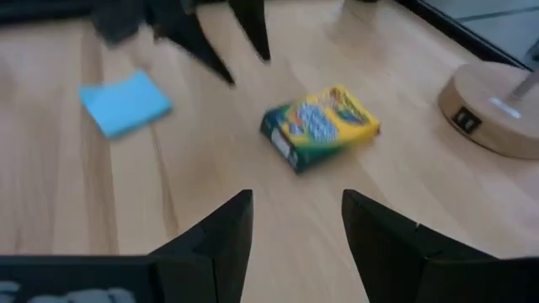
**How far sideways must you move the gripper to be aligned with the yellow-green crayon box at <312, 127> in inches?**
right 1.2

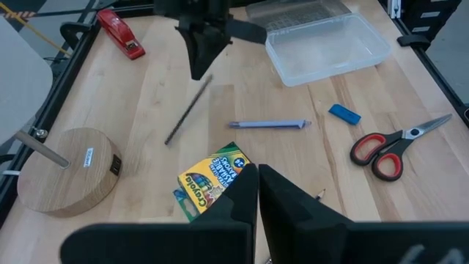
**How far sideways must you move the gripper to be aligned with the dark pencil at <198, 95> in inches?**
left 3.3

